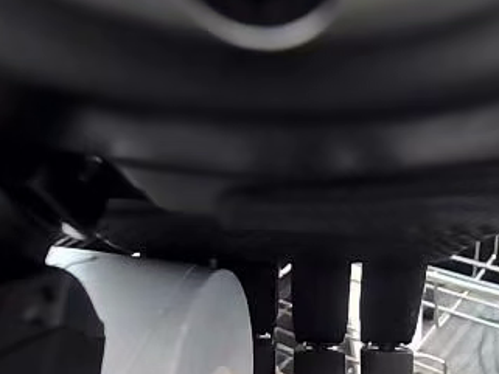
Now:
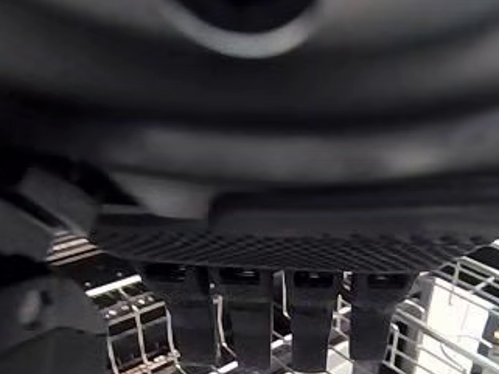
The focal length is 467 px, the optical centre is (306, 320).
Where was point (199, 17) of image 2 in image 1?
on the gripper
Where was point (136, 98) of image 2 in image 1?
on the gripper
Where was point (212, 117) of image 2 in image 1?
on the gripper
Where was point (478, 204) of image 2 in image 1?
on the gripper
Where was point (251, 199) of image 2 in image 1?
on the gripper
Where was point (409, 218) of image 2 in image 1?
on the gripper
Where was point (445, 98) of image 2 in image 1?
on the gripper
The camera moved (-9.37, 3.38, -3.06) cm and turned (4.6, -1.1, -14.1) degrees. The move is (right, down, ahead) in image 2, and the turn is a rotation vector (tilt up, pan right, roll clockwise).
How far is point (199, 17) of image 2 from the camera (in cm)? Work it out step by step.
Match in image 1: it moves with the camera, so can't triangulate
Estimated depth ≈ 4.3 cm
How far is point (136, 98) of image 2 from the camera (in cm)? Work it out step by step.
Match in image 1: it moves with the camera, so can't triangulate
Estimated depth ≈ 4.8 cm
